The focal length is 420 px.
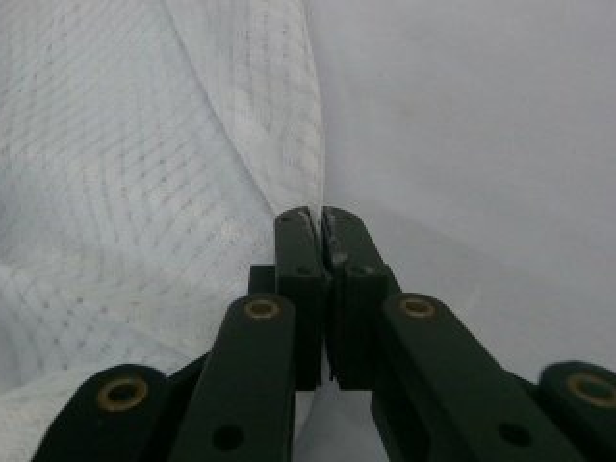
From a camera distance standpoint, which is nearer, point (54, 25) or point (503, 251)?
point (503, 251)

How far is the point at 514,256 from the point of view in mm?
109

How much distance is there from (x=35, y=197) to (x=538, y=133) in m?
0.151

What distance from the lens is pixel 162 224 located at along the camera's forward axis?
11.0 cm

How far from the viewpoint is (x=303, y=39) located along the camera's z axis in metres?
0.128

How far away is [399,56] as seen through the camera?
5.33 inches

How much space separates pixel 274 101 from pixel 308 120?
0.044 feet

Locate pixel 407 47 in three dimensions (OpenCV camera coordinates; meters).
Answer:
(0.032, -0.059, 0.136)

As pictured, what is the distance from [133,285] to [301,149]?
0.183ft

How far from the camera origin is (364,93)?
0.434 ft

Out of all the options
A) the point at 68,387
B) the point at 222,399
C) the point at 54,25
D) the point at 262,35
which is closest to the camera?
the point at 222,399

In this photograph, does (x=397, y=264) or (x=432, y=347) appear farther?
(x=397, y=264)

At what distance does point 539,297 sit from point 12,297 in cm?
14.0

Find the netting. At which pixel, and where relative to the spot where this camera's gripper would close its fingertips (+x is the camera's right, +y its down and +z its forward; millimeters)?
[122, 193], offset (-57, -17, 5)

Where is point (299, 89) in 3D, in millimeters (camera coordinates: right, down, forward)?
(-3, -40, 119)

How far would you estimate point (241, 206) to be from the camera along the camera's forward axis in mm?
108

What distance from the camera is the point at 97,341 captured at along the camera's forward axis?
0.099 m

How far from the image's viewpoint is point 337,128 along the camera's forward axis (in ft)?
0.415
